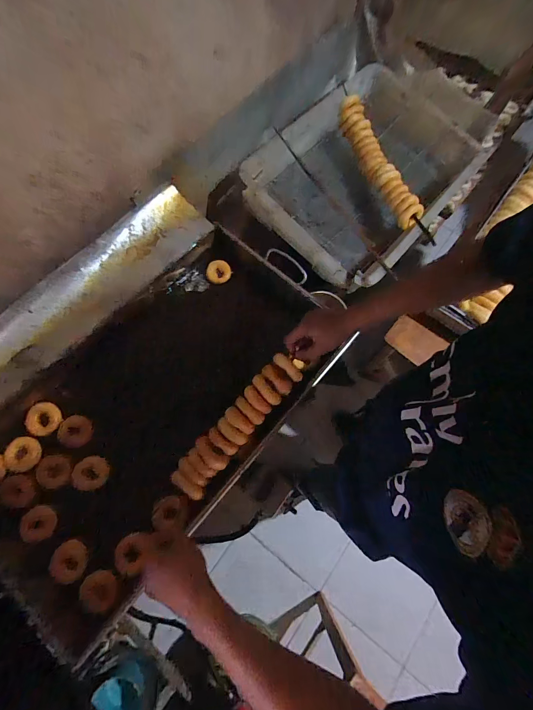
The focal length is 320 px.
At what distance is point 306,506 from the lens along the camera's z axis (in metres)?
1.52

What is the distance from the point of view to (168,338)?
919 millimetres

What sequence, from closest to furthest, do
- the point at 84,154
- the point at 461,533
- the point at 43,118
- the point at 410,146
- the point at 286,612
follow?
the point at 461,533 < the point at 43,118 < the point at 84,154 < the point at 410,146 < the point at 286,612

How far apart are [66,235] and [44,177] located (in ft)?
0.42

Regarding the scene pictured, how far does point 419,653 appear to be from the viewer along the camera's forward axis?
1.24 metres

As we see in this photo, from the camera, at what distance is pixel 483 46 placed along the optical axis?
3.766 ft

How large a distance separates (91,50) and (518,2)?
1368 mm

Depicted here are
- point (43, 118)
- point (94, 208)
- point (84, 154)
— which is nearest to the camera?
point (43, 118)

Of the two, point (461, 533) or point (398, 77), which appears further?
point (398, 77)

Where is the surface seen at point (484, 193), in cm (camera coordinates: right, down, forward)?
(117.2, -87.1, 172.6)

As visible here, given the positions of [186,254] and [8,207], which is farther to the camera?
[186,254]

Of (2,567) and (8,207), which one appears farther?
(2,567)

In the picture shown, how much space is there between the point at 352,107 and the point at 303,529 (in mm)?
1614

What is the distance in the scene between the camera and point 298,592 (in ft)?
4.38

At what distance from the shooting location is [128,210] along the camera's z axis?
0.77 meters

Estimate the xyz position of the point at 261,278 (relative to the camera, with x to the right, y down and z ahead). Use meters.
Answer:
(-0.014, -0.233, 0.979)

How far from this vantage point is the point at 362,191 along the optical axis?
37.30 inches

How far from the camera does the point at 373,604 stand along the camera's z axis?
1.34m

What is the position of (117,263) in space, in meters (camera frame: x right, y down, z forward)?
(-0.366, -0.226, 0.795)

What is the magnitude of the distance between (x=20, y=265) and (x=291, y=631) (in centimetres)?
153.7

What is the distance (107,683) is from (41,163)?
141.8cm

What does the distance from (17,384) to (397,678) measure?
5.215 ft

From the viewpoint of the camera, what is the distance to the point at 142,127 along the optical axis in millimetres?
678
